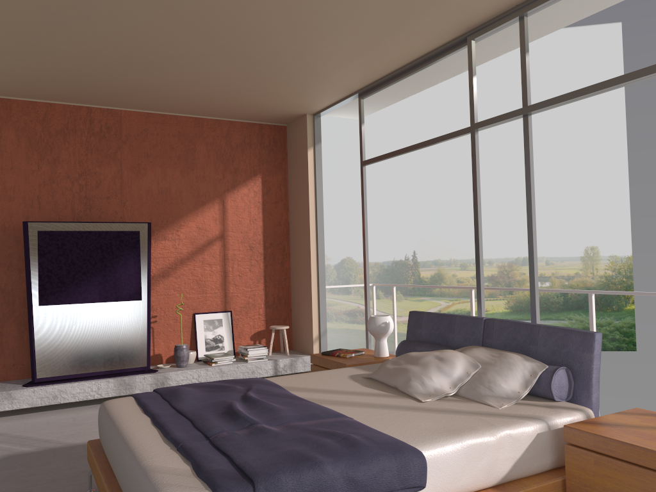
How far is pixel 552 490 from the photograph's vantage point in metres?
2.66

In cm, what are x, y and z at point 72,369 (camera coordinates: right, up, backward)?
(-250, -121, -557)

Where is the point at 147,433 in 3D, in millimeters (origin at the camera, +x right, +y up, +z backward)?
(-866, -900, -2728)

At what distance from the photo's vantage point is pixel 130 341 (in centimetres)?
585

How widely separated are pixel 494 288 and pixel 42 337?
171 inches

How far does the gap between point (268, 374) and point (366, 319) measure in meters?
1.38

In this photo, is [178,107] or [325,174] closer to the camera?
[178,107]

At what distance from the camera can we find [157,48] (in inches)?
183

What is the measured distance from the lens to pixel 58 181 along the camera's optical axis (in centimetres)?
601

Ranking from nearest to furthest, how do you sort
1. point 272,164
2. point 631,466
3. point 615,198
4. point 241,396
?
point 631,466 → point 241,396 → point 272,164 → point 615,198

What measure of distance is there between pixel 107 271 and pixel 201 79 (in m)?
2.16

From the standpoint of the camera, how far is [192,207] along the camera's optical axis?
22.0ft

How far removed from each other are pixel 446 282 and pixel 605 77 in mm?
10051

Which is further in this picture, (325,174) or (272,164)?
(325,174)

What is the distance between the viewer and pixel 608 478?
2468 millimetres

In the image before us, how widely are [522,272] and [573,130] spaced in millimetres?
5899

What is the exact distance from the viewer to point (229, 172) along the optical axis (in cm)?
693

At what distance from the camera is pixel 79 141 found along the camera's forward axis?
613 centimetres

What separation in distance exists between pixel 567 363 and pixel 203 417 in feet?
6.62

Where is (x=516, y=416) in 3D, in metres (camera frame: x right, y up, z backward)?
(0.93, -0.85, -2.82)

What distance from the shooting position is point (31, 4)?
12.6 ft

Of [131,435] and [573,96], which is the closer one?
[131,435]

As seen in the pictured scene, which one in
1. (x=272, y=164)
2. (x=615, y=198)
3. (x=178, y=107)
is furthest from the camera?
(x=615, y=198)
